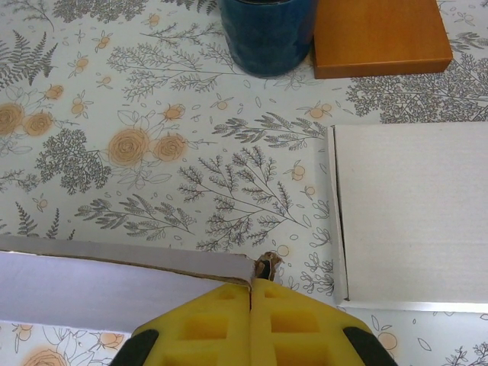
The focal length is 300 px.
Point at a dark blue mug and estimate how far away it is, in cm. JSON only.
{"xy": [267, 34], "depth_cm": 23.9}
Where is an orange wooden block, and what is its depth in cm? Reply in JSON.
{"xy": [377, 34], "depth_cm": 27.9}
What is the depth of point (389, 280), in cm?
19.1
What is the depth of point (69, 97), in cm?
31.2
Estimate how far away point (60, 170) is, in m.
0.281
